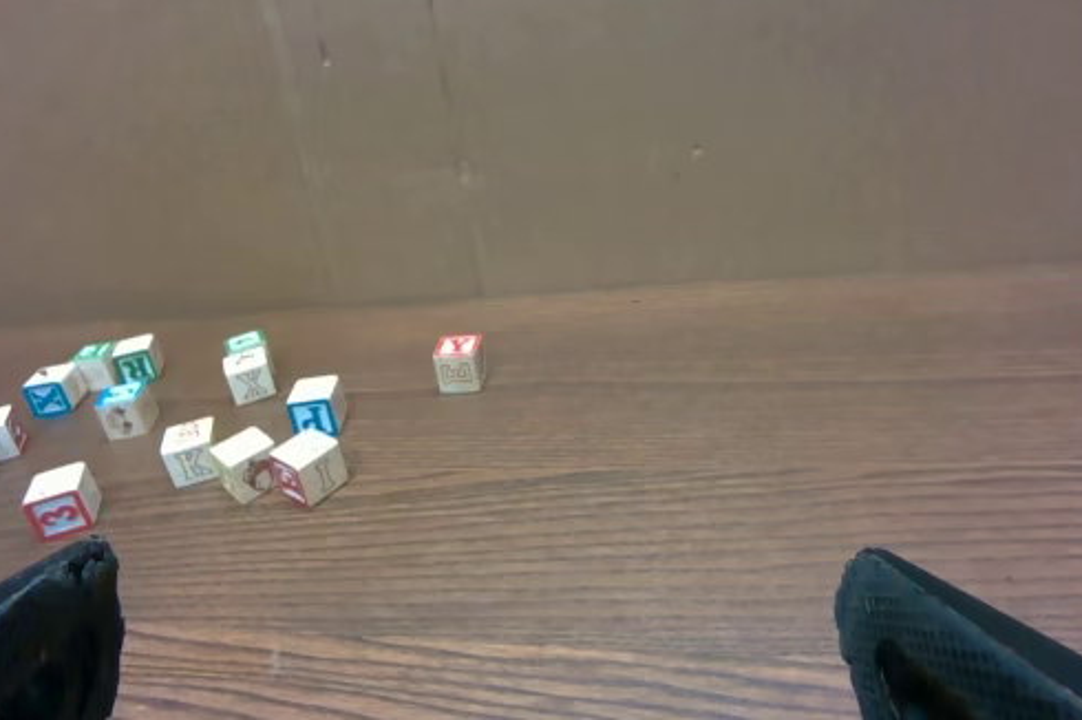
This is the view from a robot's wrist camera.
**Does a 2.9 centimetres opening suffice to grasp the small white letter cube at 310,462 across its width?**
No.

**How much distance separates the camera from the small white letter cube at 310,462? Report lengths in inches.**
16.1 inches.

